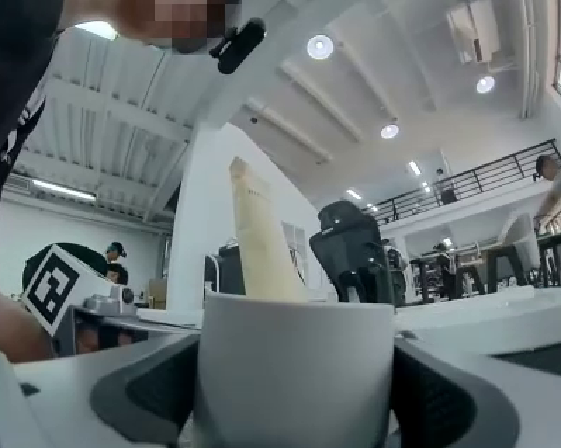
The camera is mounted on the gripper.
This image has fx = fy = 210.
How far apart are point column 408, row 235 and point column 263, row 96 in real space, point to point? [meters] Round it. Going straight from point column 408, row 235 to point column 263, row 96 covers 5.3 metres.
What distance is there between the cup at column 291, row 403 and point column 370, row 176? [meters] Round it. The distance separating the cup at column 291, row 403 and point column 370, row 176 is roughly 7.0 metres.
